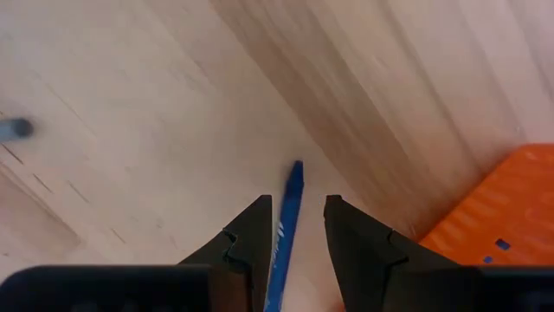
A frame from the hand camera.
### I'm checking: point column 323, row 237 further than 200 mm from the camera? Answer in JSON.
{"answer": false}

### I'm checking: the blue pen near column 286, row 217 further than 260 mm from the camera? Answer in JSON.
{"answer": false}

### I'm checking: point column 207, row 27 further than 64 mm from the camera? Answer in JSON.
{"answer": true}

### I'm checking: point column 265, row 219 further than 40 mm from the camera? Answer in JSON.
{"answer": true}

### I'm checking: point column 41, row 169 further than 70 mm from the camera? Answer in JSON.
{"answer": true}

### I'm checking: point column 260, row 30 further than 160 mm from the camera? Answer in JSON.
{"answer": false}

